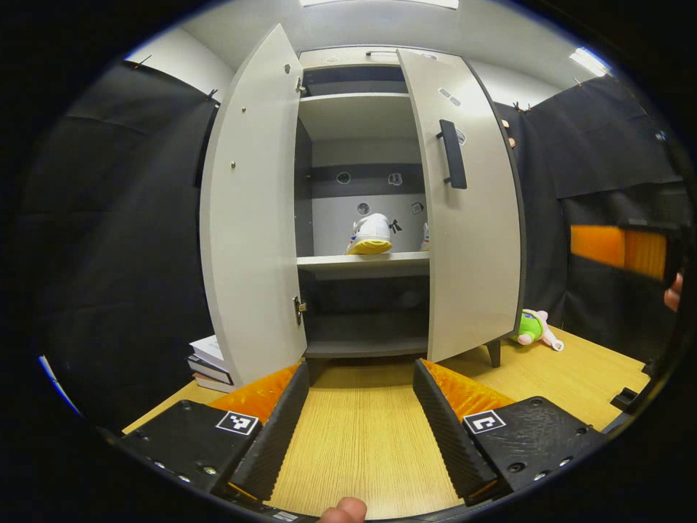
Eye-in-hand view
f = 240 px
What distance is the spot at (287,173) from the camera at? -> 0.375 metres
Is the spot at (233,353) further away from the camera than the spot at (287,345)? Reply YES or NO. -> NO
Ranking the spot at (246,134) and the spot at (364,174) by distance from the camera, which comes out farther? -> the spot at (364,174)
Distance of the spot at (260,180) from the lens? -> 0.267 metres
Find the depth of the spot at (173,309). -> 0.622 metres
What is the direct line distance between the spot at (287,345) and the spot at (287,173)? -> 0.325 metres
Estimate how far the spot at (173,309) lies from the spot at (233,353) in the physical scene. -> 0.672 metres
